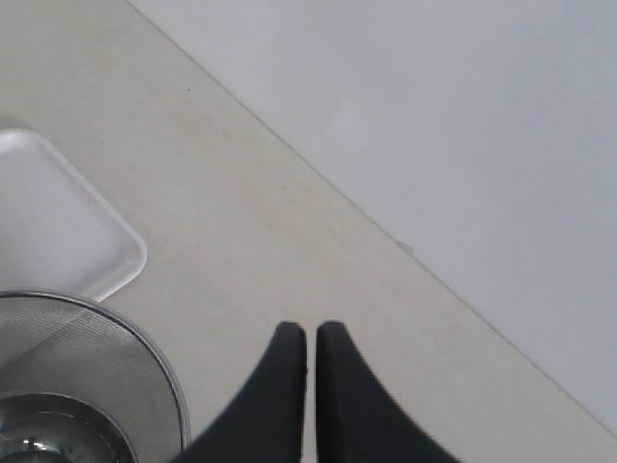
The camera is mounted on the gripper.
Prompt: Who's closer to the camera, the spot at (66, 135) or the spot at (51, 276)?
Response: The spot at (51, 276).

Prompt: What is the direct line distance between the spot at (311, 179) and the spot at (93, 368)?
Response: 325 mm.

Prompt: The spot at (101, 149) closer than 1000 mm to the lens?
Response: Yes.

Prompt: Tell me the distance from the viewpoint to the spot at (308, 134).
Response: 635 mm.

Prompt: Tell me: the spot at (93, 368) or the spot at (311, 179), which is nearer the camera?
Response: The spot at (93, 368).

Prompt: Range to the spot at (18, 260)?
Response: 484 mm.

